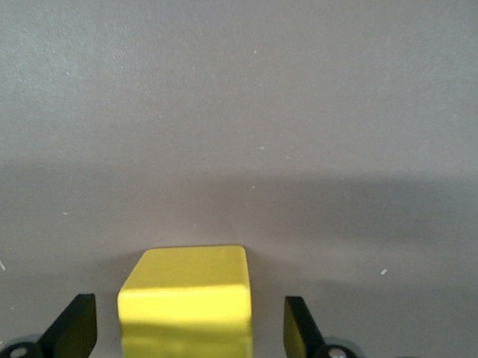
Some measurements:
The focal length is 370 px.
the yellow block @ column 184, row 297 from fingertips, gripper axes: 0.2 cm to the left, then 1.9 cm up, then 2.7 cm back
